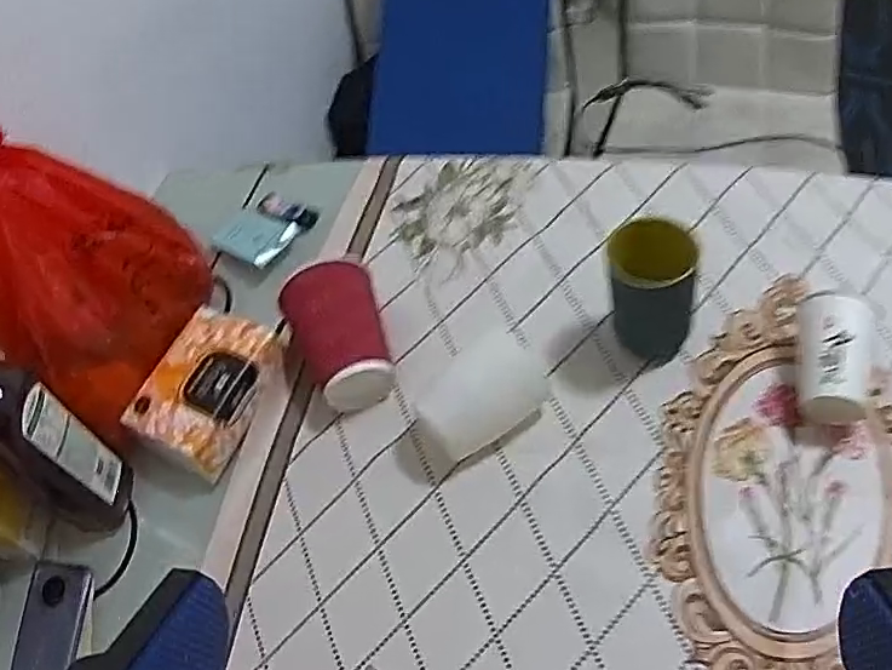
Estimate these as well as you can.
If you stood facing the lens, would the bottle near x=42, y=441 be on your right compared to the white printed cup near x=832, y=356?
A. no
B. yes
B. yes

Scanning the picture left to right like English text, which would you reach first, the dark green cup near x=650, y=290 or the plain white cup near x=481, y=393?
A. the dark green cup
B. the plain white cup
B. the plain white cup

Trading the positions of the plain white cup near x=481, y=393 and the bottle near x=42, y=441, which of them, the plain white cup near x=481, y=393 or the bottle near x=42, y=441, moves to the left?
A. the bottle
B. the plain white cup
B. the plain white cup

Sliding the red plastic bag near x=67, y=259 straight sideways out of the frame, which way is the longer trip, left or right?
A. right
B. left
A. right

